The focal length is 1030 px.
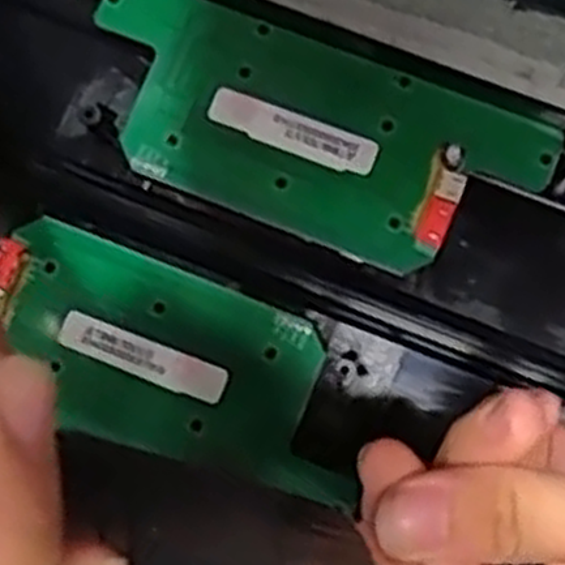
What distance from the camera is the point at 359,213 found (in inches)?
11.22

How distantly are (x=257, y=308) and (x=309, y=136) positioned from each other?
0.051 metres

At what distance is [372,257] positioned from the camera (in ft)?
0.926

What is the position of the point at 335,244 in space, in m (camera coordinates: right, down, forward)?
(0.015, -0.011, 0.284)

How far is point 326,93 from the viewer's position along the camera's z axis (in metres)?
0.291

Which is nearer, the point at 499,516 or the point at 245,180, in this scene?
the point at 499,516

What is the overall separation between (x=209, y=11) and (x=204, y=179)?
1.96 inches

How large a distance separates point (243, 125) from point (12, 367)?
0.193 m

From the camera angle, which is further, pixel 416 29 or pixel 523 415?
pixel 416 29

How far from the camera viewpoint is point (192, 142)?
292 mm

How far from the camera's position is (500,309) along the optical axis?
0.936ft

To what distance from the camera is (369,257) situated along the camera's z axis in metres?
0.283

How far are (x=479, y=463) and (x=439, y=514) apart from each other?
0.55 inches

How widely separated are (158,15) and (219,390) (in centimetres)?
11.0

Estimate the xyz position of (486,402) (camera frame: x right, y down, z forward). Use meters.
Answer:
(0.044, 0.026, 0.218)

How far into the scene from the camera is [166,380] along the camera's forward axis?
0.944 ft

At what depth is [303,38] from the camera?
0.961 ft

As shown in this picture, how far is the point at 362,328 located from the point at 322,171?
0.150 ft

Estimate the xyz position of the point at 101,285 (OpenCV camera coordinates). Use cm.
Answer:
(-5.1, 0.1, 29.1)

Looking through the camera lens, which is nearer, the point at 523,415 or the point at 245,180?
the point at 523,415

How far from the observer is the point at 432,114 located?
286 mm
